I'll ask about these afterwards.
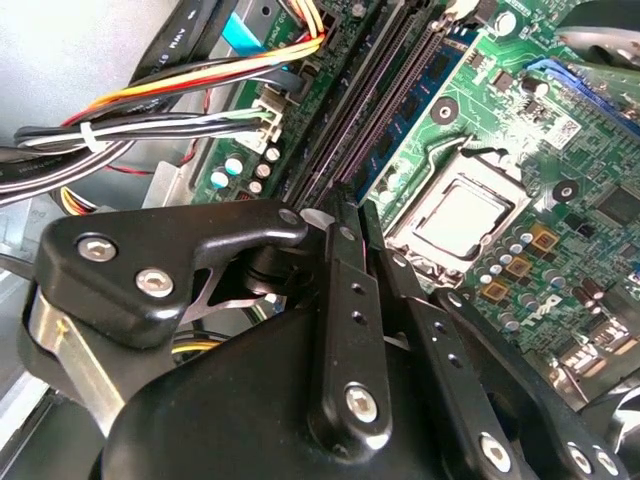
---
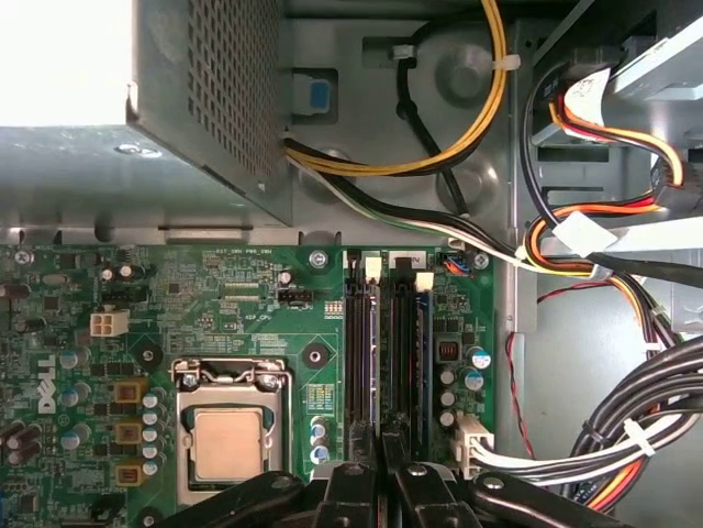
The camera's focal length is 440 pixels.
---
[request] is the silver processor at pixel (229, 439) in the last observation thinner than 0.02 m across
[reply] no
